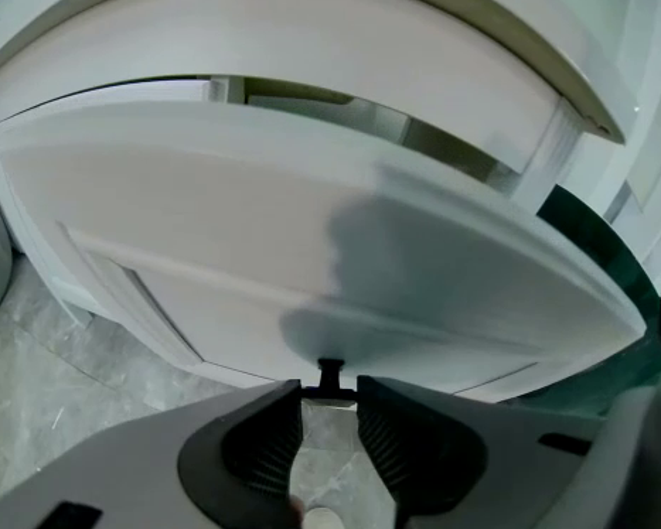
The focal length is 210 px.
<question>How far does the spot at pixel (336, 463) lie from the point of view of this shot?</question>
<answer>42.8 cm</answer>
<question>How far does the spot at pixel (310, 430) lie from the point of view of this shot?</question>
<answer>47.8 cm</answer>
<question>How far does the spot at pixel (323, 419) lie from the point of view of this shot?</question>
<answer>50.8 cm</answer>
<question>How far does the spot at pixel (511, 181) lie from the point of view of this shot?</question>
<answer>17.4 cm</answer>
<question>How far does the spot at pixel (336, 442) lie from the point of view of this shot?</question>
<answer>46.7 cm</answer>
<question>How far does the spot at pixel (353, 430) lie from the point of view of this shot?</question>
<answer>49.8 cm</answer>
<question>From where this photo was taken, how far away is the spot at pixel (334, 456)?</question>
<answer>44.0 cm</answer>
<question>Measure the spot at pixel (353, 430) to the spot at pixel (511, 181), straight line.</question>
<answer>65.4 cm</answer>
